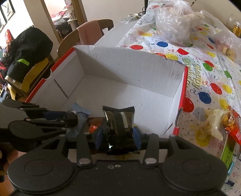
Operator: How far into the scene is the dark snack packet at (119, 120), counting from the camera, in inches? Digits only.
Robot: 5.5
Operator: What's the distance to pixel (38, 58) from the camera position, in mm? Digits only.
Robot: 1246
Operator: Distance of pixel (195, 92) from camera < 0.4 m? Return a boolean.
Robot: True
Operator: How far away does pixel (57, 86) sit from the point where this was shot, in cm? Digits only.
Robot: 25.2
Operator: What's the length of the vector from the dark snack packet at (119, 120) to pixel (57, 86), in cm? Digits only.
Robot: 20.2
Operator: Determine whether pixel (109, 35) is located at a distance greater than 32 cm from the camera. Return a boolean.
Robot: True
